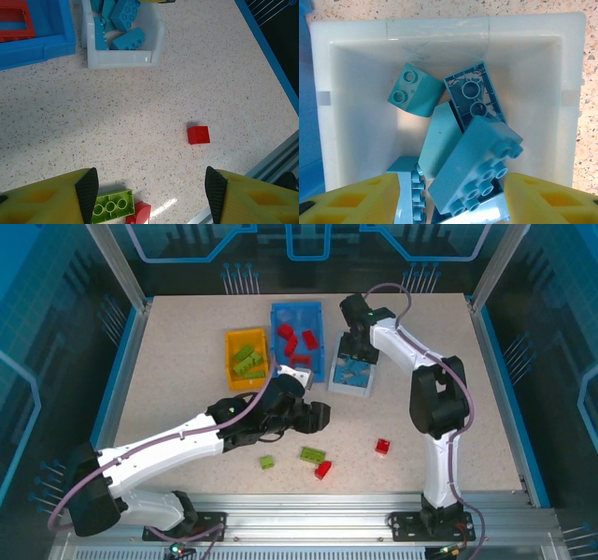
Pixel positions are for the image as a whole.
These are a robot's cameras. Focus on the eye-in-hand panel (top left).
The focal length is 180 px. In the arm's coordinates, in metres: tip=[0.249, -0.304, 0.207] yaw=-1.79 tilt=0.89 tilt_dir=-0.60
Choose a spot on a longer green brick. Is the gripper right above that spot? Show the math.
Longer green brick: at (111, 205)
Going straight down, the gripper lands at: (96, 175)
Gap right in the picture ~ 0.022 m
Gap up in the picture ~ -0.037 m
Picture right, in the arm's axes = (cos(yaw), sin(yaw)) = (cos(-1.79), sin(-1.79)) = (-0.217, -0.976)
Picture up, in the arm's axes = (-sin(yaw), cos(yaw)) = (0.976, -0.217)
Move = gap right * picture right + gap up * picture up = 0.022 * (-0.217, -0.976) + (-0.037) * (0.976, -0.217) = (-0.041, -0.013) m
Goal = tip + move = (0.249, -0.304) + (-0.041, -0.013) = (0.208, -0.317) m
Distance to move = sqrt((-0.041)**2 + (-0.013)**2) = 0.043 m
Lined up (within 0.02 m)? 0.043 >= 0.02, so no
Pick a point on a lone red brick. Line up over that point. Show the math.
Lone red brick: at (198, 135)
Going straight down, the gripper lands at: (96, 175)
Gap right in the picture ~ 0.168 m
Gap up in the picture ~ 0.069 m
Picture right, in the arm's axes = (cos(yaw), sin(yaw)) = (cos(-1.79), sin(-1.79)) = (-0.217, -0.976)
Picture up, in the arm's axes = (-sin(yaw), cos(yaw)) = (0.976, -0.217)
Move = gap right * picture right + gap up * picture up = 0.168 * (-0.217, -0.976) + 0.069 * (0.976, -0.217) = (0.031, -0.179) m
Goal = tip + move = (0.249, -0.304) + (0.031, -0.179) = (0.280, -0.483) m
Distance to move = sqrt(0.031**2 + (-0.179)**2) = 0.182 m
Lined up before moving (within 0.02 m)? 0.182 >= 0.02, so no
